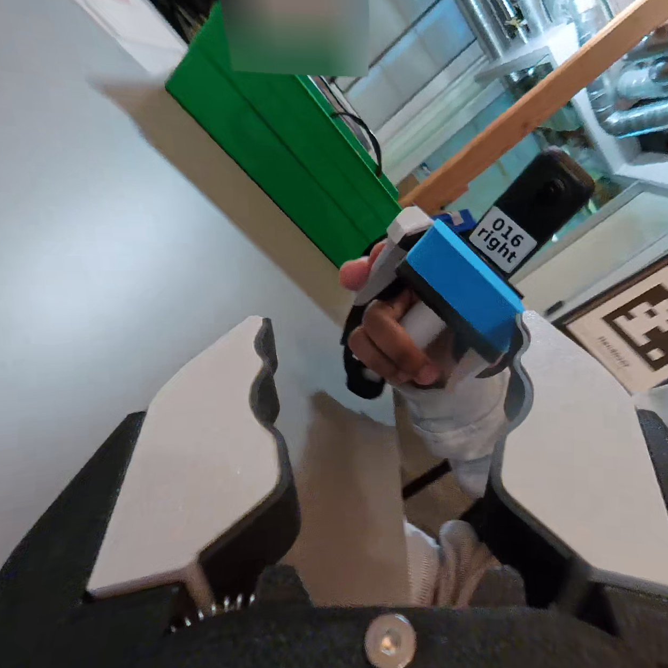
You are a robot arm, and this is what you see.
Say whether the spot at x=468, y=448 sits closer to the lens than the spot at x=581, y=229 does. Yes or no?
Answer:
Yes.
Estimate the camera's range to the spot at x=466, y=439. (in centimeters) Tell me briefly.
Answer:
35.7 centimetres from the camera.
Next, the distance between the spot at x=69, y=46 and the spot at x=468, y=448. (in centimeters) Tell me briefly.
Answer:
Around 42.0 centimetres, point to point.
